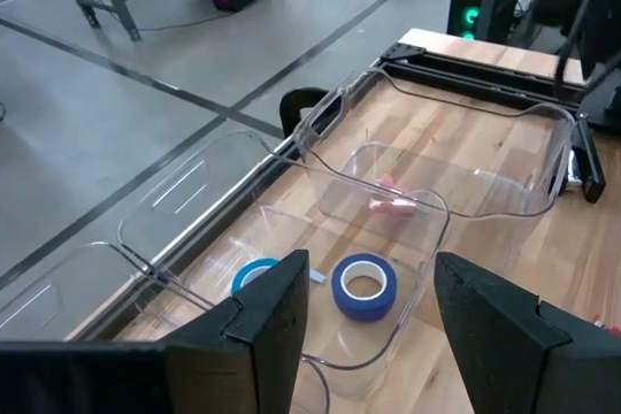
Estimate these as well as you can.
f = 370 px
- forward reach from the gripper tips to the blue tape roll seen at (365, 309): 19.1 centimeters
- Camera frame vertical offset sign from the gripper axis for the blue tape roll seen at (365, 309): Down
